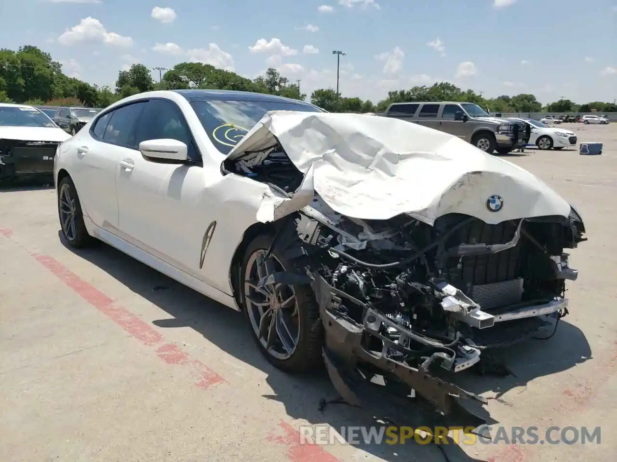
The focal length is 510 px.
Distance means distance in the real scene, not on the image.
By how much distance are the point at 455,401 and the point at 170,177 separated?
2528 millimetres

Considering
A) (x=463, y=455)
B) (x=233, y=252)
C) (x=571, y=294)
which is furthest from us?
(x=571, y=294)

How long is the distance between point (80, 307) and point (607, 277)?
4.86 metres

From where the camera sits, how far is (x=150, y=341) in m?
3.60

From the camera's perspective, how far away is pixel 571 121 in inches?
2958

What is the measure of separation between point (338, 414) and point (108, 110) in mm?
4027

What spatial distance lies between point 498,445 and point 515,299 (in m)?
0.99

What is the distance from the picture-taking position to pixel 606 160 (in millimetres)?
17266

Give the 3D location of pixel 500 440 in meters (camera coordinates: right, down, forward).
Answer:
(0.96, 1.05, 2.58)

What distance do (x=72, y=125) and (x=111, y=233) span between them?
18.4 metres

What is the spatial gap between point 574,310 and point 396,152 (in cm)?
231

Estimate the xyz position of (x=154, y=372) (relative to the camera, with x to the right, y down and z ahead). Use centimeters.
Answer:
(-96, 88, 318)

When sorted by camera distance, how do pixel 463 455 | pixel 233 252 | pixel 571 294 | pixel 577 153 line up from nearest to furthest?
pixel 463 455
pixel 233 252
pixel 571 294
pixel 577 153

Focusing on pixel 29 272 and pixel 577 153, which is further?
pixel 577 153

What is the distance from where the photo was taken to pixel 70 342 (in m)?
3.59

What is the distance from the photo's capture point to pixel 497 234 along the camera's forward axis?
300cm

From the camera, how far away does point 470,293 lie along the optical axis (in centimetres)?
294

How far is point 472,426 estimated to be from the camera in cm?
238

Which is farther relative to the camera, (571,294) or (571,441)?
(571,294)

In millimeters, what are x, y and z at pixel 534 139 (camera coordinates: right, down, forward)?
(10157, -4121, 23094)

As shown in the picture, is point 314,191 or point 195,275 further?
point 195,275

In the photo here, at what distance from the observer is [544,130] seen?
898 inches

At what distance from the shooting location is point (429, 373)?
238 cm
